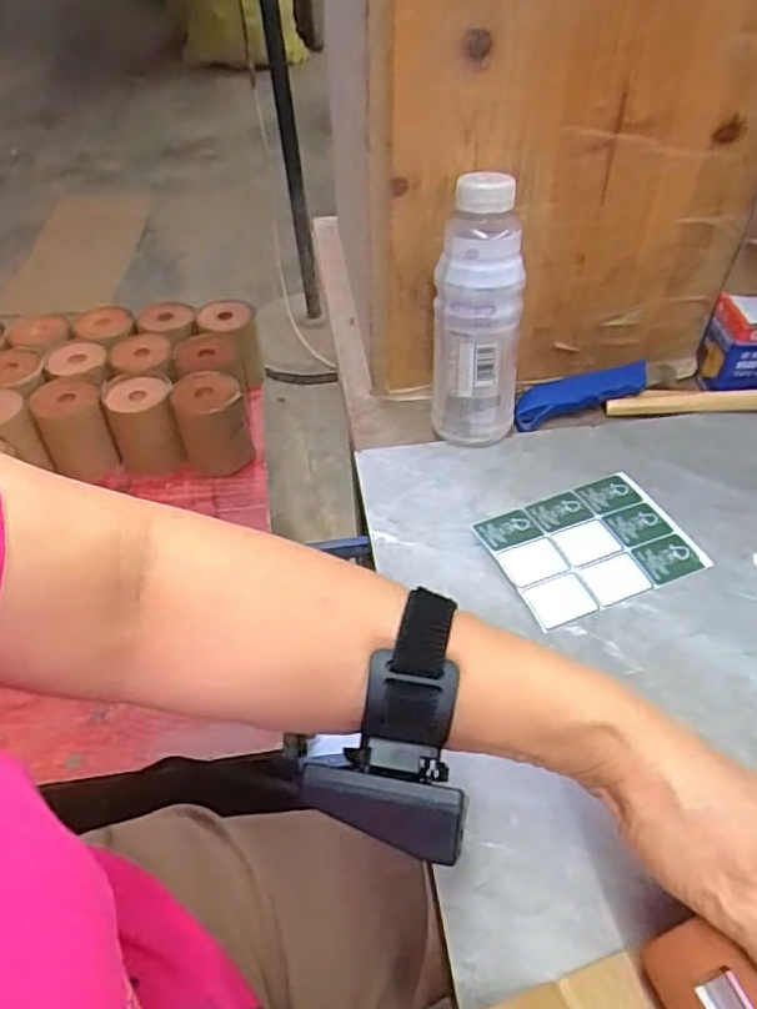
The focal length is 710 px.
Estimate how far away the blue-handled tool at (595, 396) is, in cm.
61.5
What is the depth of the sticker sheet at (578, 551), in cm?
50.3
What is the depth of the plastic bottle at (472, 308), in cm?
53.2
